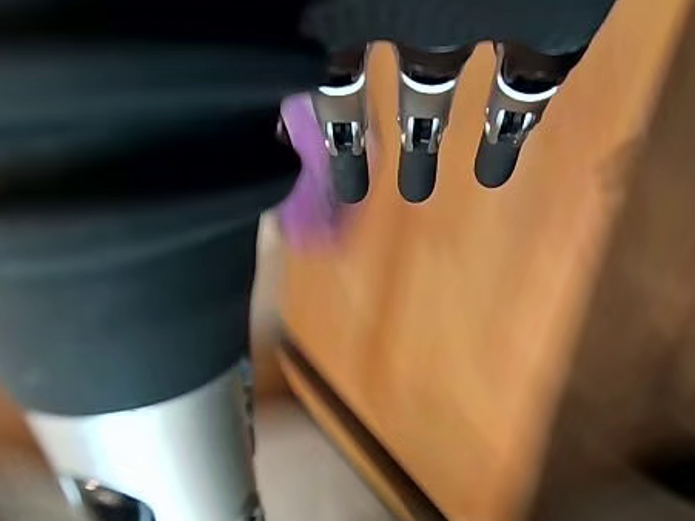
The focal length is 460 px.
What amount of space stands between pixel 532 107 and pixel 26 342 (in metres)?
0.12

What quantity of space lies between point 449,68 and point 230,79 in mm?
85

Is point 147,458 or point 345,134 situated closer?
point 147,458

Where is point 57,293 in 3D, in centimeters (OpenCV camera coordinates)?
(-4.2, 0.5, 7.1)

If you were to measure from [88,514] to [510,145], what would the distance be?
151 millimetres

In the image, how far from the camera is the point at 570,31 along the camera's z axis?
0.234 ft

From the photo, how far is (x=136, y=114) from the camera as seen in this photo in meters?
0.06

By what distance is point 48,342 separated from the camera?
7.8cm

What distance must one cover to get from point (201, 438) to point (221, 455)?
1.8cm

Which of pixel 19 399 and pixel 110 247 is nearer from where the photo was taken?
pixel 110 247

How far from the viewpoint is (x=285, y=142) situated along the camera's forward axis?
0.07 m

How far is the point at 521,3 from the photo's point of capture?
64 mm

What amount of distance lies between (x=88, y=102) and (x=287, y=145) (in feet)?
0.09

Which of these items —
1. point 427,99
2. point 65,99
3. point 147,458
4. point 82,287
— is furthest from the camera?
point 427,99

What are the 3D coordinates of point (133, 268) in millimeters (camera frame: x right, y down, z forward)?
(-31, 2, 71)

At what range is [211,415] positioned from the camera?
0.10 meters

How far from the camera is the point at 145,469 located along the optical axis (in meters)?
0.10

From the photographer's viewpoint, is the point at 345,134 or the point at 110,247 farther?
the point at 345,134

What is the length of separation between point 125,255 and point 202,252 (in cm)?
1.2

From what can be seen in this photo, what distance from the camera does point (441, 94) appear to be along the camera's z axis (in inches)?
5.38

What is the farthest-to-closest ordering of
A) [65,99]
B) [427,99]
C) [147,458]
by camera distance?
[427,99] → [147,458] → [65,99]

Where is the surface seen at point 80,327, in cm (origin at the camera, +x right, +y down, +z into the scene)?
(-4.1, 1.1, 7.6)

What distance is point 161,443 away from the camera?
0.322 ft
